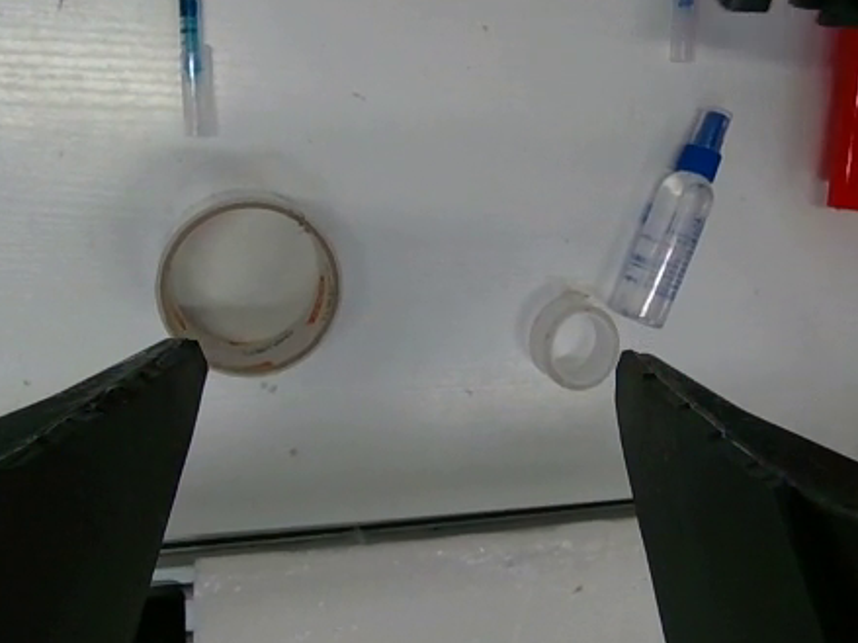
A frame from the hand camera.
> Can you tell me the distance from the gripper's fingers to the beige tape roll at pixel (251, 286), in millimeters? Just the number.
265
